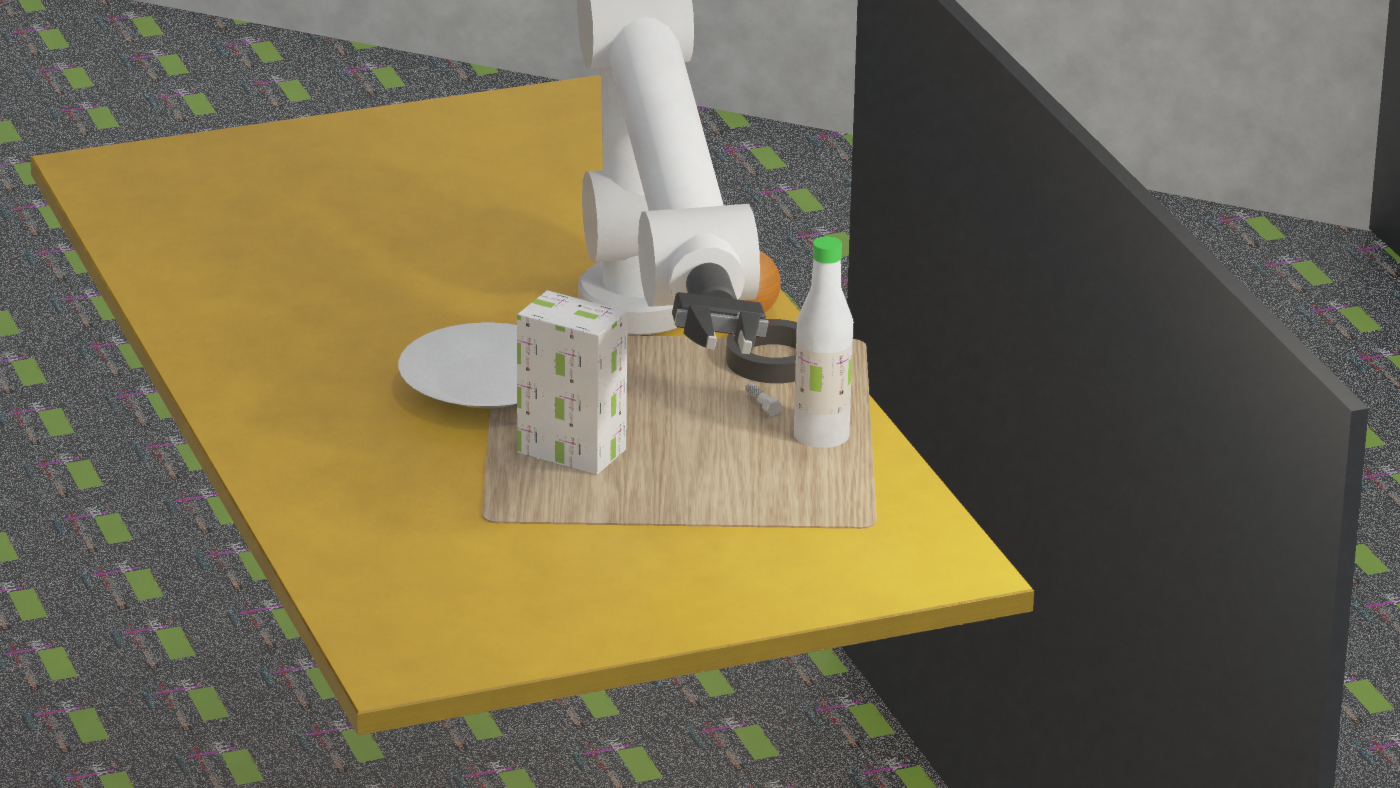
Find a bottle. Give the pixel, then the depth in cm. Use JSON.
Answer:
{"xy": [824, 354], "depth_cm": 534.2}

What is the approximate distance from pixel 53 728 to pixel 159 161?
0.923 m

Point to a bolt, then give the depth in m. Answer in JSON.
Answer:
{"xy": [767, 401], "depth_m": 5.449}

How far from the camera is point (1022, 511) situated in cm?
606.8

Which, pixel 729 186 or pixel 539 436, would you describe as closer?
pixel 539 436

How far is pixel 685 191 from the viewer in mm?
5342

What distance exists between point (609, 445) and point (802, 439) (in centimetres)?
21.4

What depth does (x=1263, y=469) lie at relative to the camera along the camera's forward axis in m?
5.400

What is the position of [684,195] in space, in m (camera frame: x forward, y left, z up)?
(5.339, 0.016, 0.211)

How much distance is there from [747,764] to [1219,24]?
1.846 metres

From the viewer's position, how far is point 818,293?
532.6cm

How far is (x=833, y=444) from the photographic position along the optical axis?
17.707ft

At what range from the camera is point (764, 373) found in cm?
551.7

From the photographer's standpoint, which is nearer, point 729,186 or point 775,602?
point 775,602

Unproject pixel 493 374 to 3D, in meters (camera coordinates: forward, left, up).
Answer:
(5.521, 0.227, 0.021)

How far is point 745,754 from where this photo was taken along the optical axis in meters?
6.515

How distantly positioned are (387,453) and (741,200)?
2617 mm

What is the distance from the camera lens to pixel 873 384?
648.1 centimetres

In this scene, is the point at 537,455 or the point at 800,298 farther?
the point at 800,298
